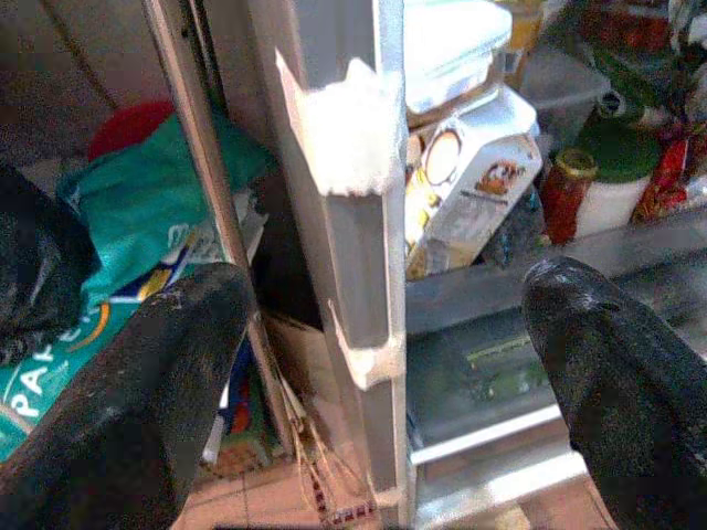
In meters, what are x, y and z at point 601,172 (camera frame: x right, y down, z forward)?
(0.225, -0.083, 0.414)

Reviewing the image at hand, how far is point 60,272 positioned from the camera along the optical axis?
1.317ft

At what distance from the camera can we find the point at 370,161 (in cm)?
14.8

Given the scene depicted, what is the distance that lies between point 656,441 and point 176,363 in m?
0.068

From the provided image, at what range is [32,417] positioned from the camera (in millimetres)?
383

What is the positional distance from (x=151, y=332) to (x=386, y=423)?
0.874 ft

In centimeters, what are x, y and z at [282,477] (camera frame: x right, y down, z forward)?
(-13.3, 37.1, 76.7)

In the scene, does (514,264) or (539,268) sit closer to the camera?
(539,268)

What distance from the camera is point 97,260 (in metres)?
0.437

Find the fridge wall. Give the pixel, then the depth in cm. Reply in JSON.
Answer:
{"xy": [344, 199], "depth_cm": 15.7}

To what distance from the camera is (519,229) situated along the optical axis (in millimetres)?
411

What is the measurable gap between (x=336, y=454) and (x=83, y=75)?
666mm

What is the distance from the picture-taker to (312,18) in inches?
4.62

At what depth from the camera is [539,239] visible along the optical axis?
441mm

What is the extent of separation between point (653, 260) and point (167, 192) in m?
0.545

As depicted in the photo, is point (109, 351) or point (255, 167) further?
point (255, 167)

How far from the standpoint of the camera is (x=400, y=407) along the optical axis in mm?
300

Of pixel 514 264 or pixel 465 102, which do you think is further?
pixel 514 264
